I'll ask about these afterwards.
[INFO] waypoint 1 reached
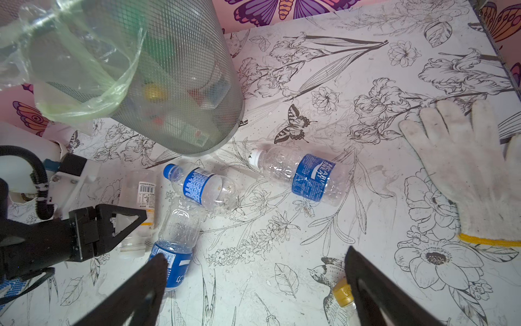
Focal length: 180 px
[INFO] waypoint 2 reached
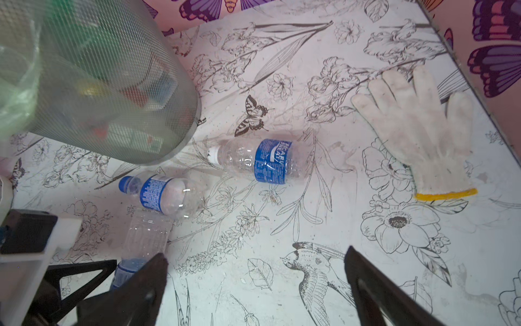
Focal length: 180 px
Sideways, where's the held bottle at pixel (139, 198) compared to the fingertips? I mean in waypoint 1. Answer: Left by 23.9 cm
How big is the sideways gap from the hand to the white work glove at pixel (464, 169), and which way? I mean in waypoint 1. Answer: Right by 31.3 cm
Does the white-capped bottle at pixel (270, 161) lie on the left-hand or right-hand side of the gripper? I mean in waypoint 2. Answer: Right
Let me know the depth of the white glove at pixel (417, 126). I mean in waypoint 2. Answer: Around 29.0 cm
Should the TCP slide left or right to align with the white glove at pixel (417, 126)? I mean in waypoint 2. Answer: Right
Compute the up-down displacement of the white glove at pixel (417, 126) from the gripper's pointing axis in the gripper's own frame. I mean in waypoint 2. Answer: Up by 0.2 cm
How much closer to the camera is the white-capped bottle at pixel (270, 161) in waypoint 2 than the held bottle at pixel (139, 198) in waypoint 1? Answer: 11.0 cm
